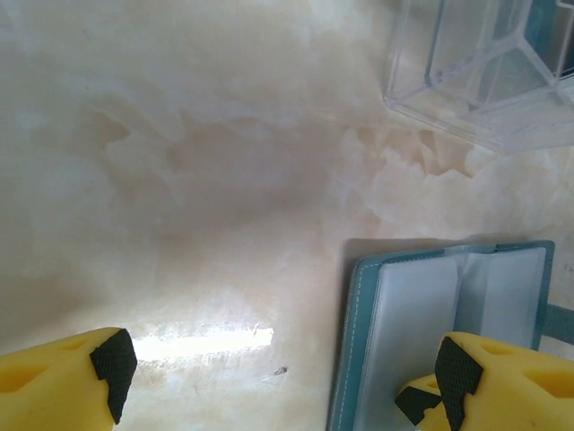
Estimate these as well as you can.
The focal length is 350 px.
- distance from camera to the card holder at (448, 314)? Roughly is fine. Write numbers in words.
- Eighteen centimetres.
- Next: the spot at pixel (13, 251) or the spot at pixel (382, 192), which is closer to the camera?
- The spot at pixel (13, 251).
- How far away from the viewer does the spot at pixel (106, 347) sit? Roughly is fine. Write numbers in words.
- Eight centimetres.
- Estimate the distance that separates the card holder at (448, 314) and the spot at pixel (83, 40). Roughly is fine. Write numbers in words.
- Nineteen centimetres.
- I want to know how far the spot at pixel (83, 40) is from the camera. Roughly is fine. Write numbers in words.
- Ten centimetres.
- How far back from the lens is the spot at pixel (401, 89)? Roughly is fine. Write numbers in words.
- Fifteen centimetres.
